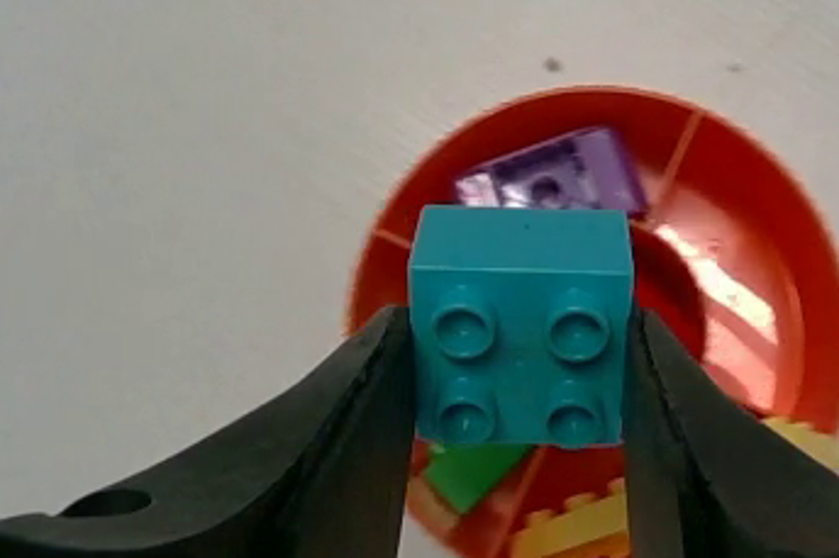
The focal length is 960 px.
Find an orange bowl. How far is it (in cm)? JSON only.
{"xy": [732, 247], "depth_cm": 34.7}
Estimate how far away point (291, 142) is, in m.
0.392
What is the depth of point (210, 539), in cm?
6.2
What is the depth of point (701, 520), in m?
0.074
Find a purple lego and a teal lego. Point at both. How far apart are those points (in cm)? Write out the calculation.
Purple lego: pixel (579, 171), depth ≈ 30.9 cm
Teal lego: pixel (520, 293), depth ≈ 13.5 cm
Gap in the image plane ≈ 2.9 cm
Depth gap = 30.9 - 13.5 = 17.4 cm
Distance = √(gap in the image plane² + depth gap²) = √(2.9² + 17.4²) = 17.6 cm
